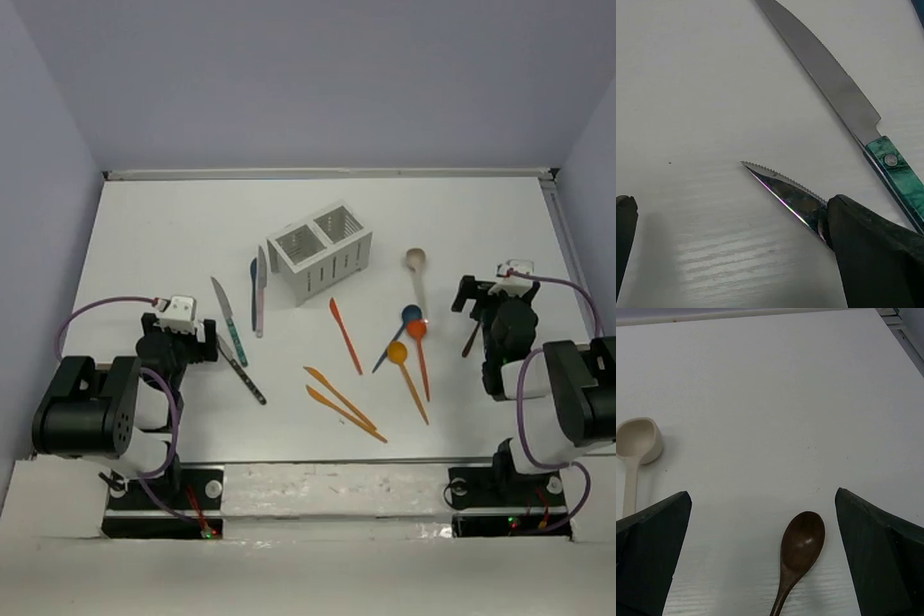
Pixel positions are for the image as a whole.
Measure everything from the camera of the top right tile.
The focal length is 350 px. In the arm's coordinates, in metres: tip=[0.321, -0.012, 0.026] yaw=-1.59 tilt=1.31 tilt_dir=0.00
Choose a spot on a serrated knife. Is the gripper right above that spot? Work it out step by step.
Serrated knife: at (780, 190)
Where the gripper would land: (736, 212)
Offset right in the picture ~ 0.021 m
Offset up in the picture ~ 0.010 m
Picture right, in the arm's axes = (cos(yaw), sin(yaw)) = (cos(-1.59), sin(-1.59)) = (-0.019, -1.000)
Picture up, in the arm's axes = (-sin(yaw), cos(yaw)) = (1.000, -0.019)
Move = offset right * picture right + offset up * picture up = 0.021 * (-0.019, -1.000) + 0.010 * (1.000, -0.019) = (0.010, -0.021) m
Target = tip + move = (0.321, -0.012) + (0.010, -0.021) = (0.331, -0.033) m
Length of the move = sqrt(0.010**2 + (-0.021)**2) = 0.023 m
Lined up (within 0.02 m)? 0.023 >= 0.02, so no
